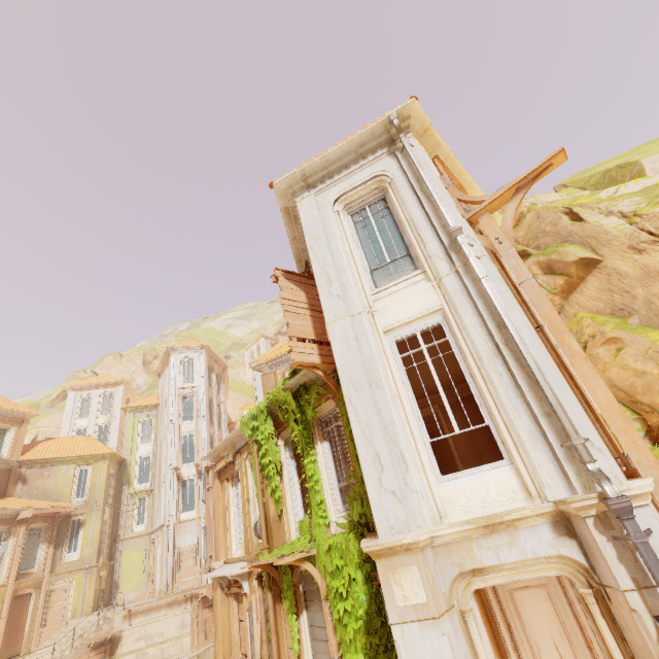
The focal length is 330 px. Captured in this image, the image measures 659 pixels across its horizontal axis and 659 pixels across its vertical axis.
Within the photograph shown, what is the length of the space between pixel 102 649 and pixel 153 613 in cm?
298

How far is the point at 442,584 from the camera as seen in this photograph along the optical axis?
4.53 meters

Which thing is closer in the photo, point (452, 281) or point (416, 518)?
point (416, 518)

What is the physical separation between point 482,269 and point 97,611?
3474 centimetres

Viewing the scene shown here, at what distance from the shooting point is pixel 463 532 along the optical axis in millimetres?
4609

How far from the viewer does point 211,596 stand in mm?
22359

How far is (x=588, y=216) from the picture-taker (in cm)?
932

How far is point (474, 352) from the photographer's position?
5.58 metres

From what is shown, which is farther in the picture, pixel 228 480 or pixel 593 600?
pixel 228 480

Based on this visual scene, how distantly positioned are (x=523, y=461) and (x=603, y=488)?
42.2 inches

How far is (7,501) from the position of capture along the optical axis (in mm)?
24219

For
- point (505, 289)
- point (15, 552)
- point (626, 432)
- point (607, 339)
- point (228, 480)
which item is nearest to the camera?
point (626, 432)

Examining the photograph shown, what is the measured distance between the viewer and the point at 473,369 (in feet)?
18.1

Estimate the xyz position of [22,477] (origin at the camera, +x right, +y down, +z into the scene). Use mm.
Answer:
(-24341, 11701, 26094)

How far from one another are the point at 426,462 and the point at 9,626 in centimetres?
3281

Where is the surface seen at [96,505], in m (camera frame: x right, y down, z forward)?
(-19.23, 14.48, 27.17)

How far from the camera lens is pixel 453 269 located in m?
6.22

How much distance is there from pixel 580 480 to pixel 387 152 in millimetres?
7597

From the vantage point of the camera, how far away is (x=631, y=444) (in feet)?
14.3

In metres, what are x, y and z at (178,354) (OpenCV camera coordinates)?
(-15.64, 2.62, 34.16)

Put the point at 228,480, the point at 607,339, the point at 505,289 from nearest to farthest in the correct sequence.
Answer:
1. the point at 505,289
2. the point at 607,339
3. the point at 228,480

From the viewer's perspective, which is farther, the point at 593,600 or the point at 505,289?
the point at 505,289

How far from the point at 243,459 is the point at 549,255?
1340 centimetres
